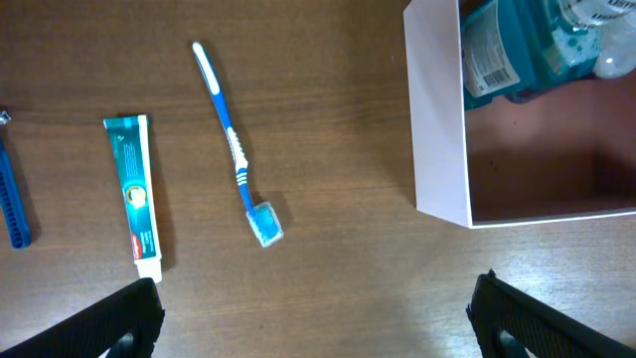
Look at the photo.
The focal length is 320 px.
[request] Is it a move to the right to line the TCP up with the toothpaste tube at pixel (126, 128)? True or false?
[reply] False.
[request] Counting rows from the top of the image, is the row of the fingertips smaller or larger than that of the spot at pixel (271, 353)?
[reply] The row number is smaller for the fingertips.
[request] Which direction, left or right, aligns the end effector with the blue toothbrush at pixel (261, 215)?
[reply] Left, no doubt.
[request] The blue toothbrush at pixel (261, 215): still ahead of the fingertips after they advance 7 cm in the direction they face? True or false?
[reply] True.
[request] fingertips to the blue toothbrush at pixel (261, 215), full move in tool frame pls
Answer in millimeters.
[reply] You'd move 50 mm to the left, 85 mm down and 177 mm forward.
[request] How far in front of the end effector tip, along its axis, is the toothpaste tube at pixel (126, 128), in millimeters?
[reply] I'd say 196 mm.
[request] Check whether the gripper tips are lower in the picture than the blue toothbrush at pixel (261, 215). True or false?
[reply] True.
